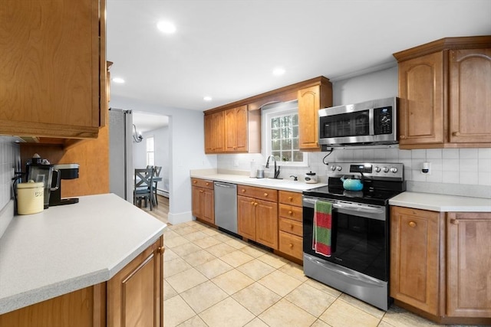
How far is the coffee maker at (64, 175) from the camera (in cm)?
180.7
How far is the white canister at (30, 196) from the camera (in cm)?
140.9
